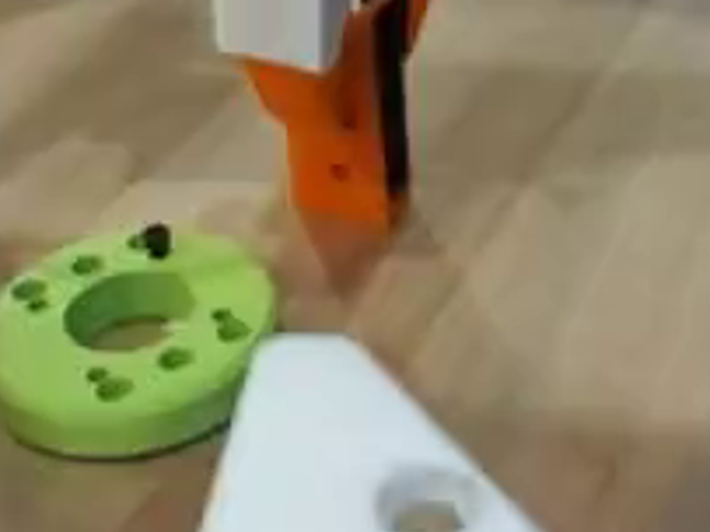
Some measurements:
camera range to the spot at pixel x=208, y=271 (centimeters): 42.4
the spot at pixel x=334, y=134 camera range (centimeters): 44.8
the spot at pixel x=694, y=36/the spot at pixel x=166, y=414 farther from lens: spot at pixel x=694, y=36
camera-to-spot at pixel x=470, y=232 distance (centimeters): 46.2
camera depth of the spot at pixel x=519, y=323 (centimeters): 42.3
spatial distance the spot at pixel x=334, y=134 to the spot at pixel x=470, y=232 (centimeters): 6.1
